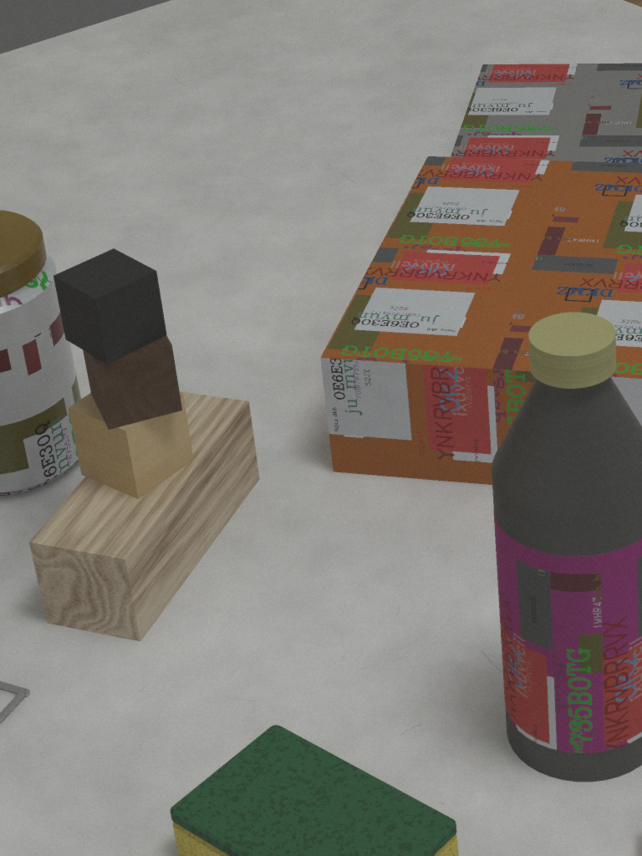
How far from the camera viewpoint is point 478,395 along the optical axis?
0.888 meters

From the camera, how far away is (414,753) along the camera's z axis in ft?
2.512

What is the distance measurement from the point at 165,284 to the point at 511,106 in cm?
27.7

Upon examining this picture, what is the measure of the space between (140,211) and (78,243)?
50 millimetres

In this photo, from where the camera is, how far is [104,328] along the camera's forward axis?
0.809 meters

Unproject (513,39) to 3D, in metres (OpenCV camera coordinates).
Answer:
(0.136, -0.275, 1.371)

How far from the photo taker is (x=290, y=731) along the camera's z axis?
2.452ft

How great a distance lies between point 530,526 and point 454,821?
0.111 m

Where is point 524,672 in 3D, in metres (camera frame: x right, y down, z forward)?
(0.076, 0.092, 0.727)

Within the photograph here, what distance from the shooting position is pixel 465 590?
0.850m

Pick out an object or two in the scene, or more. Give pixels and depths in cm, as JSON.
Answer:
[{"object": "bottle", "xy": [572, 558], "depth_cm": 68.5}, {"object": "block", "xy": [129, 448], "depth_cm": 84.0}]

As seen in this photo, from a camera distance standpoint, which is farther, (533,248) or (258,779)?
(533,248)

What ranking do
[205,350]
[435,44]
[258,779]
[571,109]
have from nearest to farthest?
1. [258,779]
2. [205,350]
3. [571,109]
4. [435,44]

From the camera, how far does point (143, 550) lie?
0.832 meters

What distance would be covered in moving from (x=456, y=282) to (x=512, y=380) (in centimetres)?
8.7

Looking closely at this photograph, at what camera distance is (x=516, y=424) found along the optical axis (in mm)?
690

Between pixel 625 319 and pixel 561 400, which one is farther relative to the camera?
pixel 625 319

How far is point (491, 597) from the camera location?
0.844m
